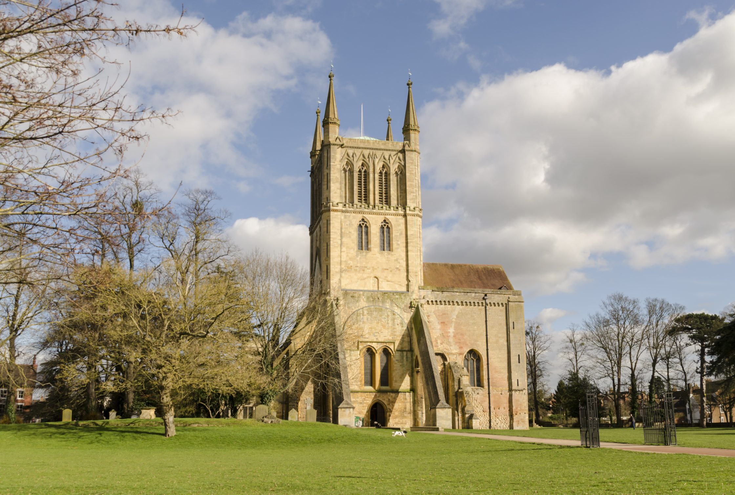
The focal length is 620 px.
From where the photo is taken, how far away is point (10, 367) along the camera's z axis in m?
28.7

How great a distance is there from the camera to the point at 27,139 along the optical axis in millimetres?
6395

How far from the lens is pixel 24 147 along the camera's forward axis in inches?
275

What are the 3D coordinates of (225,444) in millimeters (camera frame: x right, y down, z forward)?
(-5576, 7712, 24297)

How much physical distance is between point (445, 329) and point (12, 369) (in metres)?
25.6

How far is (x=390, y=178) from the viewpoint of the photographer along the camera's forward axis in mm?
43500

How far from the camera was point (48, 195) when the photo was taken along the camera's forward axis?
6613 millimetres

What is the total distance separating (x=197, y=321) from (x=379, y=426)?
15636mm

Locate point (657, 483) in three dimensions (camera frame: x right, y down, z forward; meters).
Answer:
(5.09, 4.13, 10.87)

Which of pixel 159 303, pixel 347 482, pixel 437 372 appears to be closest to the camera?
pixel 347 482

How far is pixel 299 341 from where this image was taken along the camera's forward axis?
121 ft

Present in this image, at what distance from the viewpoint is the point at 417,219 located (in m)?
43.0

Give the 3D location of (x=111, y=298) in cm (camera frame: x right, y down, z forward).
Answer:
(-998, 198, 2417)

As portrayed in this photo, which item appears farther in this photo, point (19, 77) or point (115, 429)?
point (115, 429)

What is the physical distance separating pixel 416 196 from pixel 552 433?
706 inches

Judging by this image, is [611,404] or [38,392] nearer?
[38,392]

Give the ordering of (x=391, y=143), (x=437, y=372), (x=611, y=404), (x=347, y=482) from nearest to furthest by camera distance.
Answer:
(x=347, y=482) < (x=437, y=372) < (x=391, y=143) < (x=611, y=404)

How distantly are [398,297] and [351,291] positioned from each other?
3.25 m

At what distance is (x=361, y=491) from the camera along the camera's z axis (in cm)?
1067

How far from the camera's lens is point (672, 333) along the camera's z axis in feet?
173

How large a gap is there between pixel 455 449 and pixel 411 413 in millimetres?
18278

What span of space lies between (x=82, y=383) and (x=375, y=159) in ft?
78.4
